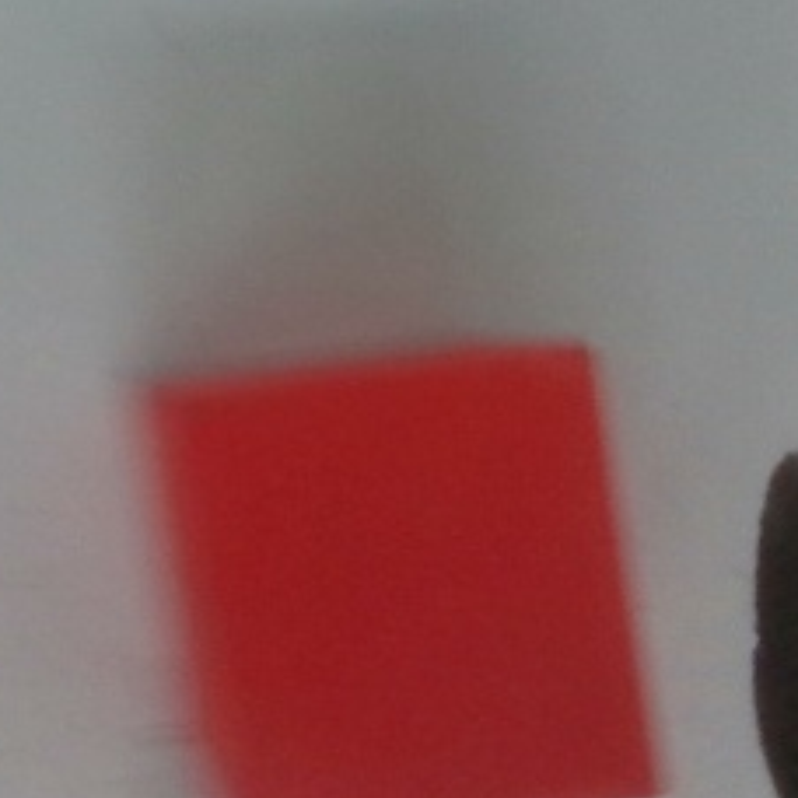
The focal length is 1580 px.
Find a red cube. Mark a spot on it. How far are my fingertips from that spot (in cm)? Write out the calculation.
Where the fingertips would meet: at (278, 592), depth ≈ 11.9 cm
Red cube: at (393, 533), depth ≈ 17.1 cm
Forward = object depth − fingertip depth = 17.1 − 11.9 = 5.2 cm
Right of the fingertips ≈ 1.4 cm
Down from the fingertips ≈ 0.7 cm
Total distance = √(forward² + right² + down²) = √(5.2² + 1.4² + 0.7²) = 5.4 cm
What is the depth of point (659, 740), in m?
0.22
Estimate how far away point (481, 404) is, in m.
0.17
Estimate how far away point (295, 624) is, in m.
0.17
